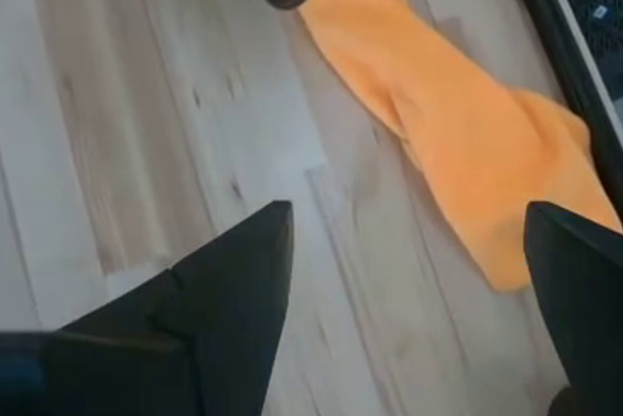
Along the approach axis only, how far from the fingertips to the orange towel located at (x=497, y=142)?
29 centimetres.

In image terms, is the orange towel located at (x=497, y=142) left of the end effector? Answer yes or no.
No.

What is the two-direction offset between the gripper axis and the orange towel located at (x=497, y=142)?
Right: 10 centimetres / down: 10 centimetres.

